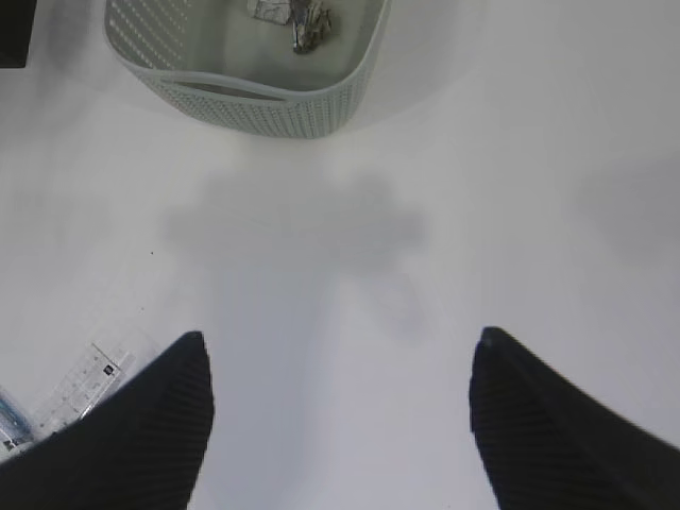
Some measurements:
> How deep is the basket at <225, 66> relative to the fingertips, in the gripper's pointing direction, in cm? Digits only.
29.3
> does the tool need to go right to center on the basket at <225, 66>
no
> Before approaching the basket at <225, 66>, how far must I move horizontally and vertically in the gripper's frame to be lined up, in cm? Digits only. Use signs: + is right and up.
(-7.4, 2.8)
